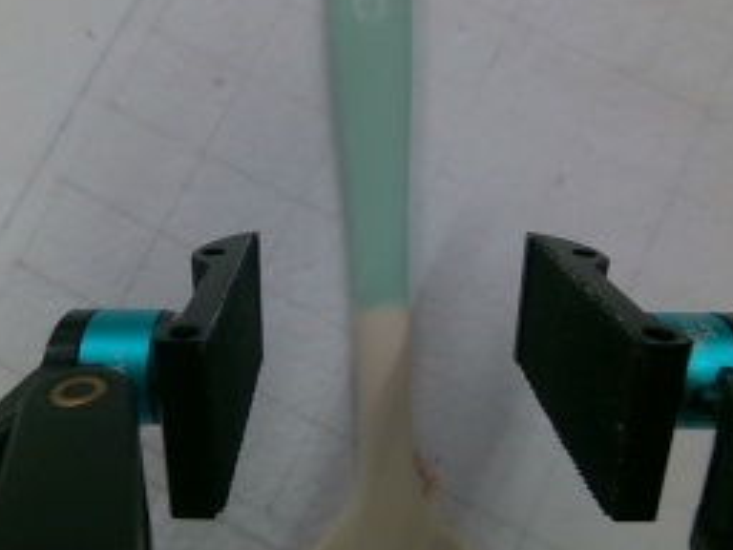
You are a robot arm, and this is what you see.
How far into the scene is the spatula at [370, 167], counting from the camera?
13.5 cm.
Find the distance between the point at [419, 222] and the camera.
13.5 cm.
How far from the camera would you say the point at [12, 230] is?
13.0 cm.
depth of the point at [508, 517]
13.0 cm.
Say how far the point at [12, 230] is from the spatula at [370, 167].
7.9 cm.
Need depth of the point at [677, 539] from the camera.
13.1 cm.
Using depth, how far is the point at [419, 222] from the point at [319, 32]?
4.9 cm.
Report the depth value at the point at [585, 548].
13.0 cm.
